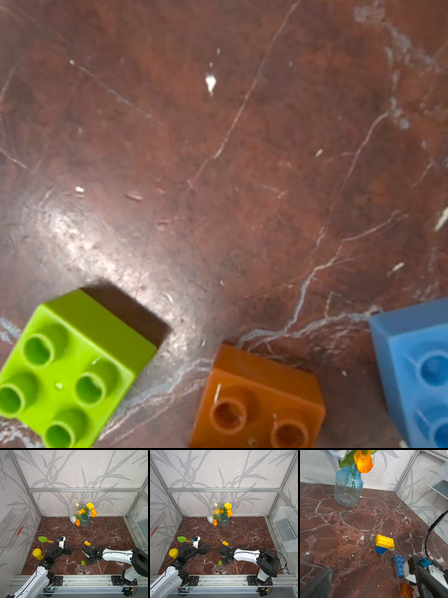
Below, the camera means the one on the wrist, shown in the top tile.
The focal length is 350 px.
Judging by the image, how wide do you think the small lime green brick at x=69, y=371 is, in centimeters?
about 3.0 cm
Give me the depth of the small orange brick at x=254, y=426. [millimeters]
about 92 mm
